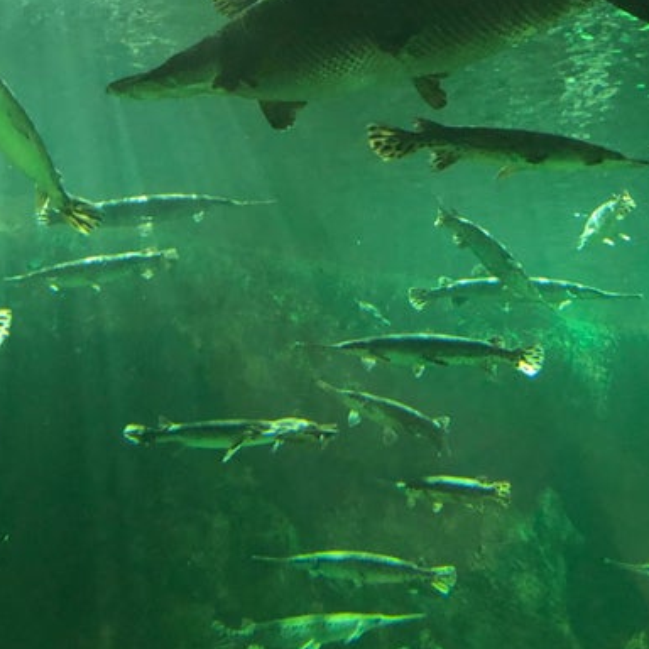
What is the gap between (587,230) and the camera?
36.3 ft

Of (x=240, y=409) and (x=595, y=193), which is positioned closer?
(x=240, y=409)

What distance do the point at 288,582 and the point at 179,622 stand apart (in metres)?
1.89

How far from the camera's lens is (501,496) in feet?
31.0

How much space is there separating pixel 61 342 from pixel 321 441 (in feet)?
25.7

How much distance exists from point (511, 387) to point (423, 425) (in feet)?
28.5

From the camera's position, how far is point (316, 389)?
14.9m

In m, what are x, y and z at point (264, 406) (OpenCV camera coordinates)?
(-1.23, 1.63, 14.42)

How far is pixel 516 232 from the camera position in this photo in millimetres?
51701

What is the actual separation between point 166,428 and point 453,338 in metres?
3.59

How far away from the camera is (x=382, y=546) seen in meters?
13.6

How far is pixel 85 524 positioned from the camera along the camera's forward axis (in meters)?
11.8

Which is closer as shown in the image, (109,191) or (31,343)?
(31,343)

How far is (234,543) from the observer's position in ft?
40.0

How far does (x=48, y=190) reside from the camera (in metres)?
3.46

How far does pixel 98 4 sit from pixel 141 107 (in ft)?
31.4

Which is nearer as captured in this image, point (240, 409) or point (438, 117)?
point (240, 409)

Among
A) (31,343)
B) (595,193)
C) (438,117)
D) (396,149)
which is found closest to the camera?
(396,149)

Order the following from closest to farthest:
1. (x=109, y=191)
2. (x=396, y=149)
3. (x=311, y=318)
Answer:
(x=396, y=149) < (x=311, y=318) < (x=109, y=191)

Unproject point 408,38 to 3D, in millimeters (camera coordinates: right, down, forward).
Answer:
(218, -747, 1780)

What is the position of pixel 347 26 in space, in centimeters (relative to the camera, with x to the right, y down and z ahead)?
(6, -79, 181)

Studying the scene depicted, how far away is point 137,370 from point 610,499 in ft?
36.9

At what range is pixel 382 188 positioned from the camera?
3994 centimetres
